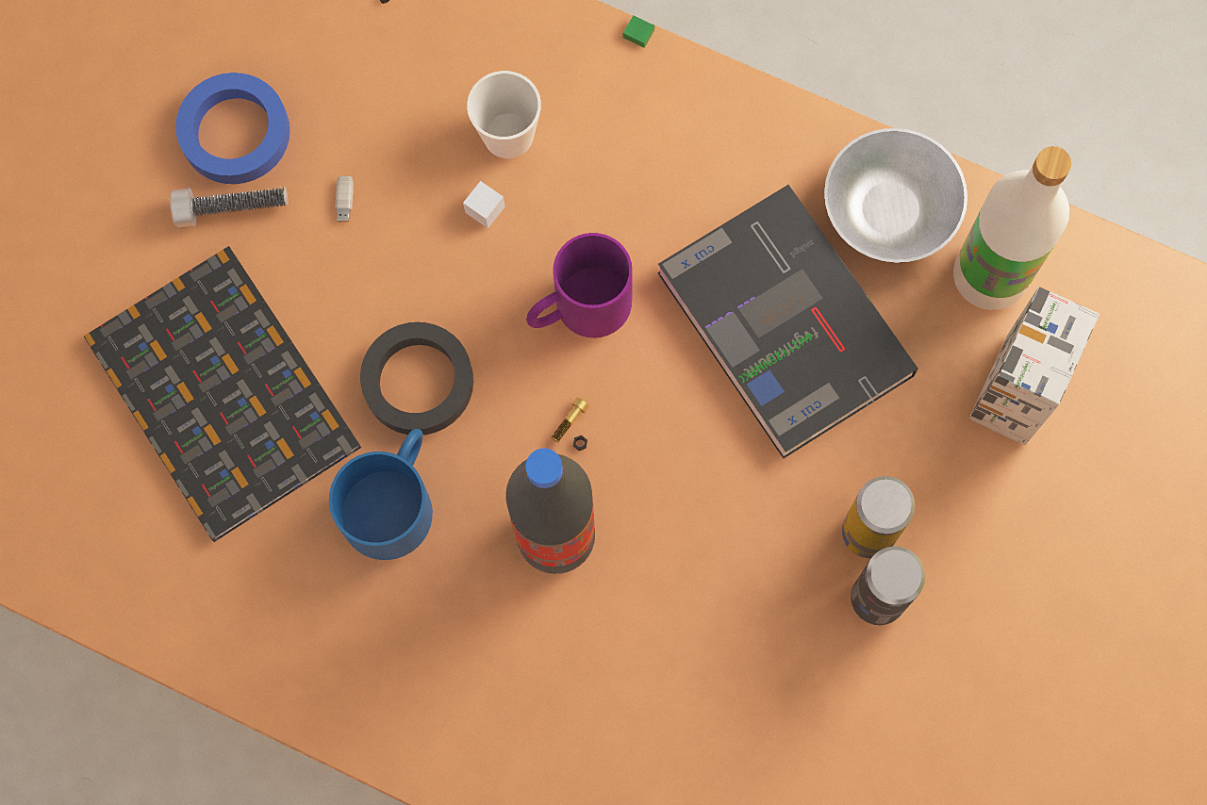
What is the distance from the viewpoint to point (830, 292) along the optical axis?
1966 mm

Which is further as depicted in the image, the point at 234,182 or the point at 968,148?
the point at 968,148

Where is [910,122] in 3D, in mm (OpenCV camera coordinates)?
(446, -407, 2906)

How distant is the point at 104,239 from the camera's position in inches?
79.48

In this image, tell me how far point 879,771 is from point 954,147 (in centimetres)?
126.9

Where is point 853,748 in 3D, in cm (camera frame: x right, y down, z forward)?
(23.6, 32.6, 188.3)

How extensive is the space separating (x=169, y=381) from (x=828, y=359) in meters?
0.65

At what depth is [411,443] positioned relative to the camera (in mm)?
1895

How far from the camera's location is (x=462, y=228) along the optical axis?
79.44 inches

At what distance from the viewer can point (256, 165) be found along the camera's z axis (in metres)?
2.01

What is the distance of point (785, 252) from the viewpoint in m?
1.98

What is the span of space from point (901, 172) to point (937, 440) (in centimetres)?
27.9

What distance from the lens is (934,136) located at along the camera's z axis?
290.0cm

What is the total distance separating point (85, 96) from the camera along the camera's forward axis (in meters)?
2.06

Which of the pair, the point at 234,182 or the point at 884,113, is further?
the point at 884,113

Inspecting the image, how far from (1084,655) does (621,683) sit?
44.1 cm
